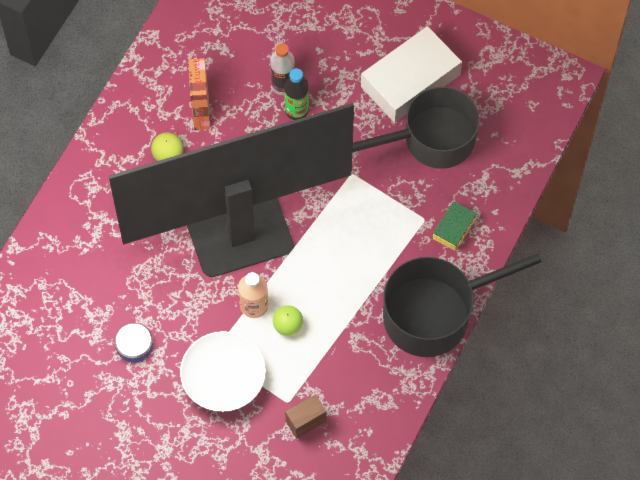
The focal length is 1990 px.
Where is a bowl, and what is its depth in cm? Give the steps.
Location: (222, 371)
Endpoints: (180, 371), (264, 371)
Size in the image = 264 - 180 = 84 px
Physical size ~ 18.7 cm
Distance from the camera = focal length * physical size / size in the image = 1990 * 18.7 / 84 = 443.0 cm
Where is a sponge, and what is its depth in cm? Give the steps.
Location: (454, 225)
Endpoints: (442, 218), (466, 233)
Size in the image = sqrt((466 - 442)**2 + (233 - 218)**2) = 28 px
Physical size ~ 6.7 cm
Distance from the camera = focal length * physical size / size in the image = 1990 * 6.7 / 28 = 476.2 cm
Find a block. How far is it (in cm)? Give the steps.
Location: (305, 416)
Endpoints: (289, 425), (322, 407)
Size in the image = sqrt((322 - 289)**2 + (425 - 407)**2) = 38 px
Physical size ~ 8.3 cm
Distance from the camera = focal length * physical size / size in the image = 1990 * 8.3 / 38 = 434.7 cm
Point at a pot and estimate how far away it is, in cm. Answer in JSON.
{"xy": [434, 303], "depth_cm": 454.3}
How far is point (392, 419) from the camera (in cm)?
443.2
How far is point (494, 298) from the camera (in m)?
5.569
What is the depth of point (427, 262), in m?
4.490
